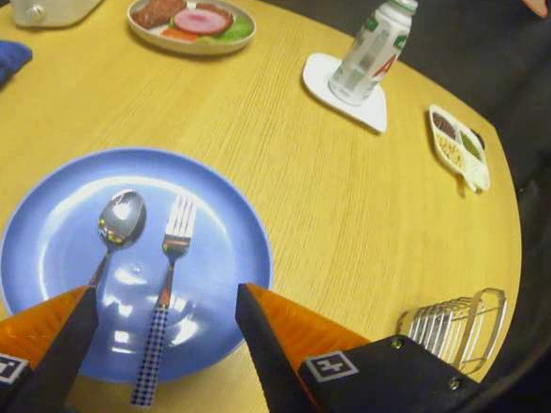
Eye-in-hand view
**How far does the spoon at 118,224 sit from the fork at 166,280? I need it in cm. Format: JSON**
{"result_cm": 6.1}

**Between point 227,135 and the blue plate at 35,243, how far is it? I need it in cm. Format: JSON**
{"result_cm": 22.1}

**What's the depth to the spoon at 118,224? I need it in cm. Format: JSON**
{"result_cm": 20.9}

